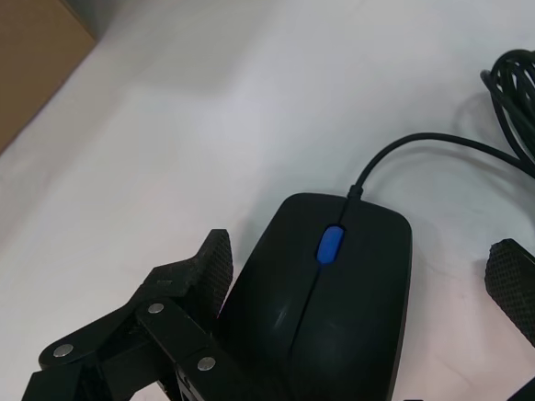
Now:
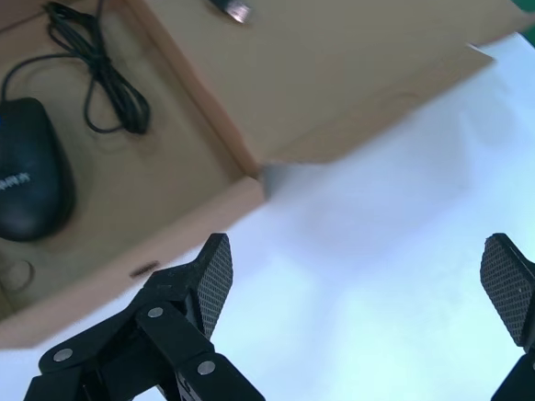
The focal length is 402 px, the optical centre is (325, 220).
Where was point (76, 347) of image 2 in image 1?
on the gripper
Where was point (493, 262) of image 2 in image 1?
on the gripper
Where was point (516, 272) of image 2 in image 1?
on the gripper
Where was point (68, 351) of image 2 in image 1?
on the gripper
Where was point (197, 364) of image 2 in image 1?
on the gripper
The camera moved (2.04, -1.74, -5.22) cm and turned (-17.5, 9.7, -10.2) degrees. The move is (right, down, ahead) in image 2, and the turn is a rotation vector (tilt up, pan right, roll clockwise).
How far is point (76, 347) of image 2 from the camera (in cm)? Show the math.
Same point in image 1: it moves with the camera, so can't triangulate
Depth ≈ 9.0 cm
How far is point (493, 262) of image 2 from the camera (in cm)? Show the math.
Same point in image 1: it moves with the camera, so can't triangulate
Depth ≈ 13.9 cm
